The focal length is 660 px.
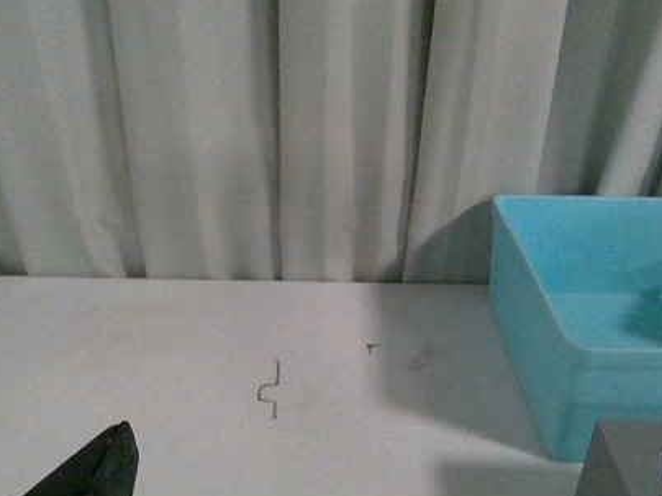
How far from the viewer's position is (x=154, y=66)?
534mm

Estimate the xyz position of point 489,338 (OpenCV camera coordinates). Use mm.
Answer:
(138, 79, 569)

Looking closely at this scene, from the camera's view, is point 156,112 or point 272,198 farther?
point 272,198

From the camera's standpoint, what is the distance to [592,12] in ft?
1.73

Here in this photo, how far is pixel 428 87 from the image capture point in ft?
1.78

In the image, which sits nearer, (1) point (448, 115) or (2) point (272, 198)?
(1) point (448, 115)

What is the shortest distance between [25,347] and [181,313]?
13.4 cm

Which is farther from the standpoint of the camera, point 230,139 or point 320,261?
point 320,261

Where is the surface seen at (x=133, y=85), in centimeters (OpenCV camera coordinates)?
(-16.1, -13.2, 54.3)

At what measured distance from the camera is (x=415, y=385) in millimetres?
512

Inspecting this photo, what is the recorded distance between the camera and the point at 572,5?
524mm

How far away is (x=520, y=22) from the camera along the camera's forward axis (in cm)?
50.9

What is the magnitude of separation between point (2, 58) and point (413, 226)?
1.225 feet

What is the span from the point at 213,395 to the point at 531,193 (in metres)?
0.33

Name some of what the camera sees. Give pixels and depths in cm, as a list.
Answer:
- white table [215,457]: 44.2 cm

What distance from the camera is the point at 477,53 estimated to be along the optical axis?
1.691 ft

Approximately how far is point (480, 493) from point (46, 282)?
0.46 m

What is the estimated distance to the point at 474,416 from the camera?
481 mm
